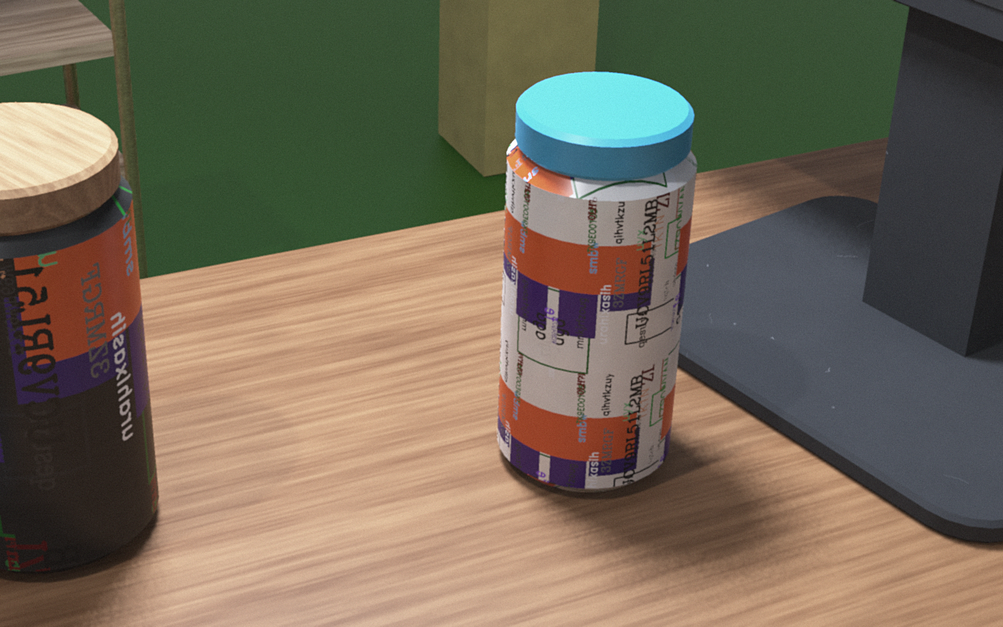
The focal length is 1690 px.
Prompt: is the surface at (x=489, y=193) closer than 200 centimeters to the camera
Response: no

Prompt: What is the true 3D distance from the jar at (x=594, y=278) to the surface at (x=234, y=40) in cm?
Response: 292

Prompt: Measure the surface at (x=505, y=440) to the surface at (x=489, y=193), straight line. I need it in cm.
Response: 222

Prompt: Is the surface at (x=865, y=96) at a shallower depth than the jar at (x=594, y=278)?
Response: no

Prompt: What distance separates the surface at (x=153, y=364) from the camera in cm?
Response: 68

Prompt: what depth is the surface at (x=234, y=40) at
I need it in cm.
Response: 338

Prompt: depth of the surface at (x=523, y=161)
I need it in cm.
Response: 57

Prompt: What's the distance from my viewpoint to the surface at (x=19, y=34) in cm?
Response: 178

